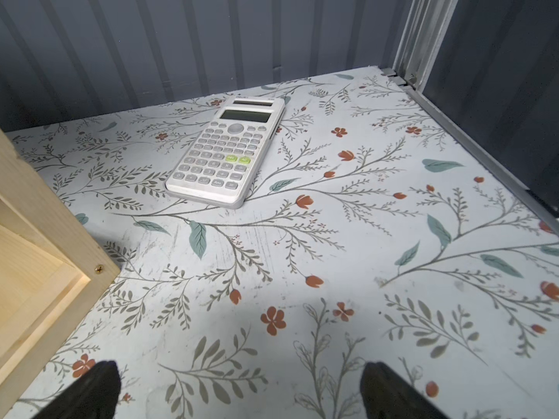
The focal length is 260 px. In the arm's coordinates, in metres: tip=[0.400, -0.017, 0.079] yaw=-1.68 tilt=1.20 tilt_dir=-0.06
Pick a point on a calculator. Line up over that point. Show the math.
Calculator: at (216, 169)
Going straight down, the gripper lands at: (256, 410)
Offset right in the image ≈ -0.035 m
Offset up in the image ≈ 0.186 m
Image right, in the arm's axes = (cos(yaw), sin(yaw)) = (cos(-1.68), sin(-1.68)) = (-0.109, -0.994)
Image up, in the arm's axes = (-sin(yaw), cos(yaw)) = (0.994, -0.109)
Move = offset right × image right + offset up × image up = -0.035 × (-0.109, -0.994) + 0.186 × (0.994, -0.109) = (0.189, 0.015) m
Goal = tip + move = (0.400, -0.017) + (0.189, 0.015) = (0.589, -0.002) m
Length of the move = √(0.189² + 0.015²) = 0.190 m
Lined up to begin with (within 0.02 m)? 0.190 ≥ 0.02, so no
